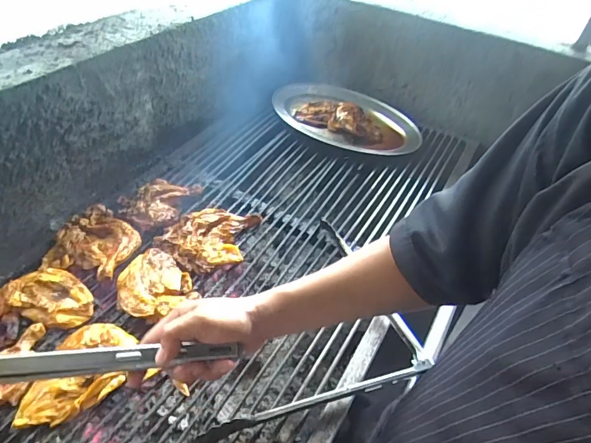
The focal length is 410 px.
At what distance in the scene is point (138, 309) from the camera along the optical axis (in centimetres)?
59.1

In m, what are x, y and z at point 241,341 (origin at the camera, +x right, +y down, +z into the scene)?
(-0.056, 0.126, 0.425)

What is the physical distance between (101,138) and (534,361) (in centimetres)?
72.7

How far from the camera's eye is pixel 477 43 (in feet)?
2.784

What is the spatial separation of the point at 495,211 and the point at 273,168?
1.881ft

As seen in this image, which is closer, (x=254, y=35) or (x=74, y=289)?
(x=74, y=289)

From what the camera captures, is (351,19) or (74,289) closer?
(74,289)

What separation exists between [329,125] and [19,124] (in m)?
0.605

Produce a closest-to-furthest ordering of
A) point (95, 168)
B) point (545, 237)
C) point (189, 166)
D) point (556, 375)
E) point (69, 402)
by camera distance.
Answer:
1. point (556, 375)
2. point (545, 237)
3. point (69, 402)
4. point (95, 168)
5. point (189, 166)

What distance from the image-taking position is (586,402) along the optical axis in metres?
0.201

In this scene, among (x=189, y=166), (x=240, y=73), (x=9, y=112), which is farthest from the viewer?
(x=240, y=73)

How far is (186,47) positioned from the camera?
2.685ft

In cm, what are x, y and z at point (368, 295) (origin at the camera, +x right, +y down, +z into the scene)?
(8.0, 8.0, 44.2)

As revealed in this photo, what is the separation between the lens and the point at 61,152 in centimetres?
66.3

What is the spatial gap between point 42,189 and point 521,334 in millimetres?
707

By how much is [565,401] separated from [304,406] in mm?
351

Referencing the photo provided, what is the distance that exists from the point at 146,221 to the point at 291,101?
19.52 inches

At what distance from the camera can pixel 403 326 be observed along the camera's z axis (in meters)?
0.585

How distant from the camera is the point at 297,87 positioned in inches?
41.06

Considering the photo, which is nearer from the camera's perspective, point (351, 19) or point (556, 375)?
point (556, 375)

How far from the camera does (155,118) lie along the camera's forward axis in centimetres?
82.6

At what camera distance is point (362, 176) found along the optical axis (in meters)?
0.850

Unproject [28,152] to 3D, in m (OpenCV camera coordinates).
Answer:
(-0.408, -0.105, 0.620)
